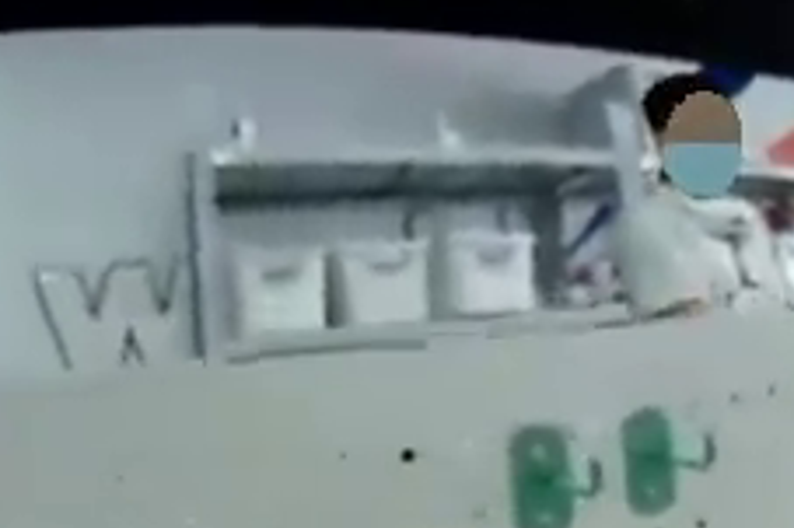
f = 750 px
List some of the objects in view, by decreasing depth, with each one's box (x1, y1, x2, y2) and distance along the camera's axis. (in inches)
1. white metal shelf: [206, 147, 616, 206], 104.0 in
2. white storage bin: [437, 227, 539, 318], 91.0 in
3. white storage bin: [329, 238, 430, 325], 88.8 in
4. white storage bin: [231, 245, 329, 336], 83.2 in

